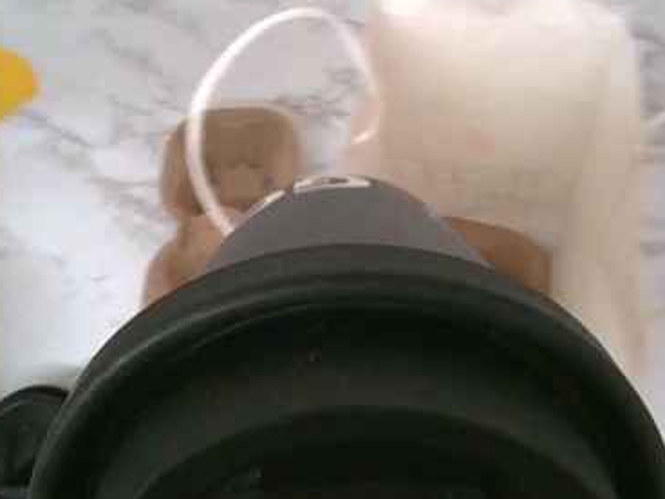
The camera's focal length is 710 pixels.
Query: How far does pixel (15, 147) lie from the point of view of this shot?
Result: 64 centimeters
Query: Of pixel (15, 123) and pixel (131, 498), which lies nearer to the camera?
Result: pixel (131, 498)
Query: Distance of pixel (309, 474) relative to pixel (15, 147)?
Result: 65 centimeters
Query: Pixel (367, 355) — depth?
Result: 8 centimeters
